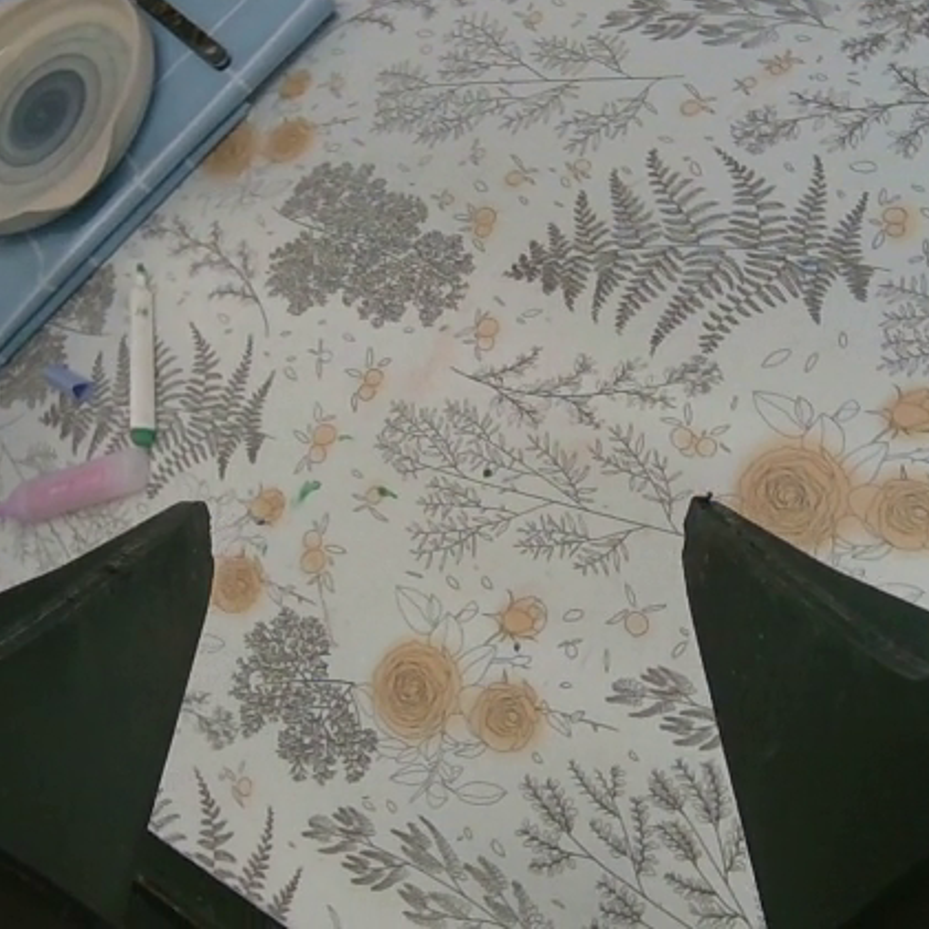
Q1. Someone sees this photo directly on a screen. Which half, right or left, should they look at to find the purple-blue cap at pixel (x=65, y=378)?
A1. left

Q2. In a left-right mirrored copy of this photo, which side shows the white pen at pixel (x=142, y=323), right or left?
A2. right

